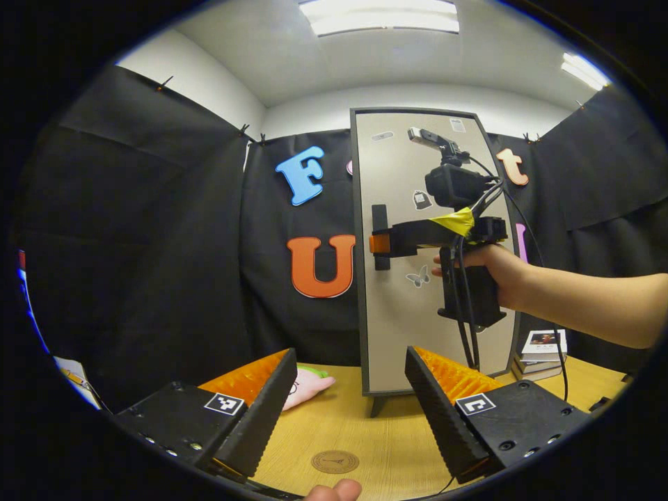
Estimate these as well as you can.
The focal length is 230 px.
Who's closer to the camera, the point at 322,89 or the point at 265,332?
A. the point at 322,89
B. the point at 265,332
B
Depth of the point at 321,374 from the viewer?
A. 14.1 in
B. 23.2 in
B
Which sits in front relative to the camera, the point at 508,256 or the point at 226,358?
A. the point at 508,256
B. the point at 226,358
A
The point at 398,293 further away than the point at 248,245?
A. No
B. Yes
A
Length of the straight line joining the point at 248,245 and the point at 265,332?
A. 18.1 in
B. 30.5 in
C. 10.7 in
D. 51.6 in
A
